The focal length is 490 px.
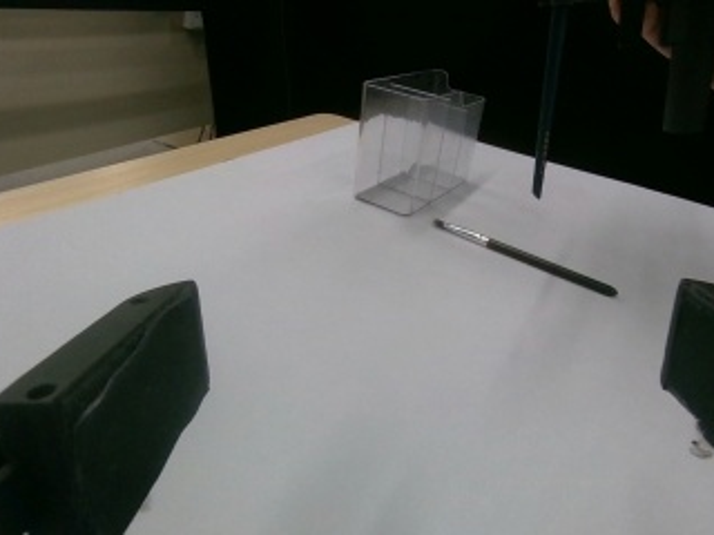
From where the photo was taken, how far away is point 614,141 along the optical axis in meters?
0.787

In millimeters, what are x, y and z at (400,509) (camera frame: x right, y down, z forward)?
(18, 96, 191)

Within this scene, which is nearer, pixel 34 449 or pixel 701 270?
pixel 34 449

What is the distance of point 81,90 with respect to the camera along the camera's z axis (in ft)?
4.573

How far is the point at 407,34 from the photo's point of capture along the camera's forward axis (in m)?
1.018

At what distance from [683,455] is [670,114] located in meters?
0.201

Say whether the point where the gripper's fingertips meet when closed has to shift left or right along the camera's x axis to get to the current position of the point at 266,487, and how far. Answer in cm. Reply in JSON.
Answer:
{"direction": "left", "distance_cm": 5.3}

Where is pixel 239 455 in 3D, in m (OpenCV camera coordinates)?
(-0.049, 0.080, 0.207)

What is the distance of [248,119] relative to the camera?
137.4 centimetres

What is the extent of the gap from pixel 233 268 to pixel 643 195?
0.445 metres

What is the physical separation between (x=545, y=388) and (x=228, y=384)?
0.164m

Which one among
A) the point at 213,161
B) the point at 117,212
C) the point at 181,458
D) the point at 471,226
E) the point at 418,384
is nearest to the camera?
the point at 181,458

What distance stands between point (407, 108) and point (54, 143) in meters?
1.392

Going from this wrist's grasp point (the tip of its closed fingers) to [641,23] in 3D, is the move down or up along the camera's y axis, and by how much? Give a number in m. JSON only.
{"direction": "up", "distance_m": 0.148}

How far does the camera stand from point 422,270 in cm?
34.4

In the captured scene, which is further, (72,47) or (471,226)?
(72,47)

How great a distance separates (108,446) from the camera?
0.065 m

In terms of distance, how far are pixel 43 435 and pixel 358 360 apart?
8.24 inches

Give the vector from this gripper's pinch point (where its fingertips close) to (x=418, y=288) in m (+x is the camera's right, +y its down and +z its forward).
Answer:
(0.025, 0.007, 0.211)

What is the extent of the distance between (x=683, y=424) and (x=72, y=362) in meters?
0.278

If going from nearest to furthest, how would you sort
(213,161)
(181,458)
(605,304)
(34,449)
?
(34,449) → (181,458) → (605,304) → (213,161)

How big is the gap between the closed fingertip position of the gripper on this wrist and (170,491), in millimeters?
143

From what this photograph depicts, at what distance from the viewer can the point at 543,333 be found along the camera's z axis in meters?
0.294

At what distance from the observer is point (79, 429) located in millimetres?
60

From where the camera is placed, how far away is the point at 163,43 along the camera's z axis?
150.7 centimetres

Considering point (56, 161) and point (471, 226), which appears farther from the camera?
point (56, 161)

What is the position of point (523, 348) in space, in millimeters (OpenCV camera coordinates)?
(98, 48, 280)
